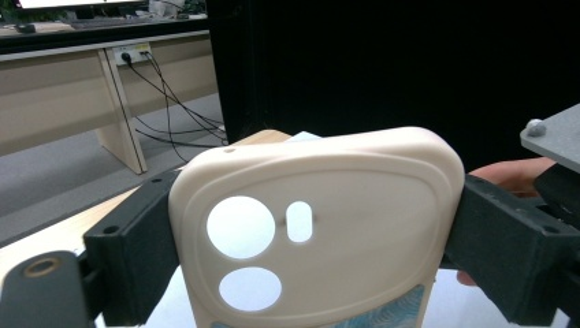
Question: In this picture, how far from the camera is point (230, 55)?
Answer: It's about 1.27 m away.

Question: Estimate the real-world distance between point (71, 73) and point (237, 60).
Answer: Approximately 0.72 m.

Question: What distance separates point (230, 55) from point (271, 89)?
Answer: ~0.24 m

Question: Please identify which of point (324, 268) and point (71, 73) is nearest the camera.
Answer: Point (324, 268) is nearer the lens.

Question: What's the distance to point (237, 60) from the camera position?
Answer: 1.30 m, roughly.

